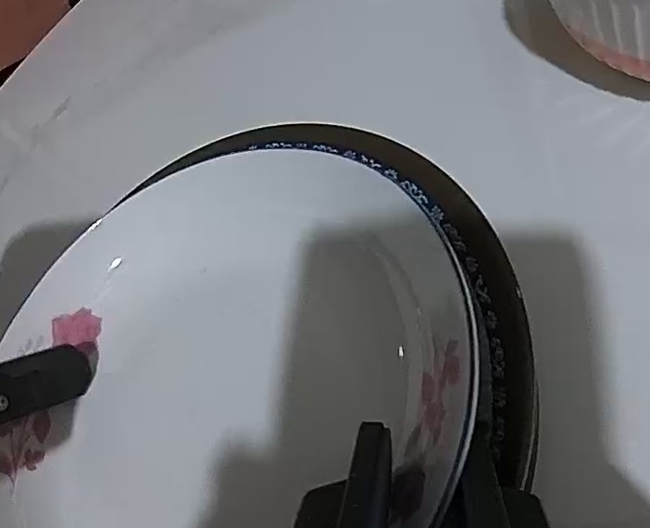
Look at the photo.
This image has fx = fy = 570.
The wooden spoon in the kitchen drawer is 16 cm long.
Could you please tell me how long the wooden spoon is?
The wooden spoon is 16 cm long.

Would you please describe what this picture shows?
A white plate with pink floral decoration rests on top of other dishware on a pale surface, with black gripper parts reaching in over it.

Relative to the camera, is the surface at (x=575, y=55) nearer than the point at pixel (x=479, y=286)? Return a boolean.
false

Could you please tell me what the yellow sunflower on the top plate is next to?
The flower on the top plate is actually pink, not a yellow sunflower, and it is next to a black gripper part.

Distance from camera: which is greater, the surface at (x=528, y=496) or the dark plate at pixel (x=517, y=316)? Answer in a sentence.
When the surface at (x=528, y=496) and the dark plate at pixel (x=517, y=316) are compared by camera distance, the farther is the dark plate at pixel (x=517, y=316).

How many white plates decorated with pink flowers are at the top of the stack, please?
There is one white plate with pink flowers at the top of the stack.

